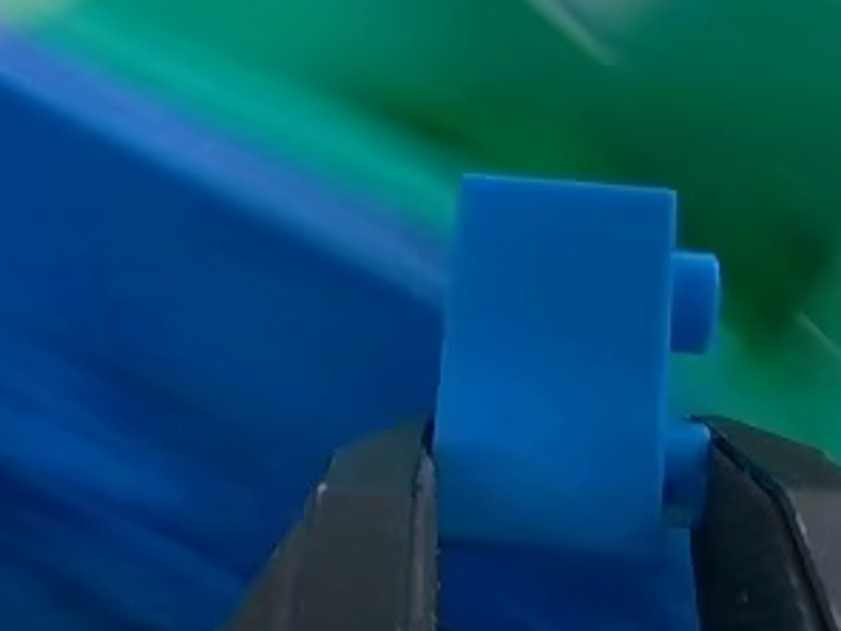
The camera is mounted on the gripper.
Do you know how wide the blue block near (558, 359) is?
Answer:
Approx. 18 mm.
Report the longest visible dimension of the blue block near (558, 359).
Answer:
Approx. 30 mm.
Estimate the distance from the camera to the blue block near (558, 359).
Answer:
Approx. 89 mm.
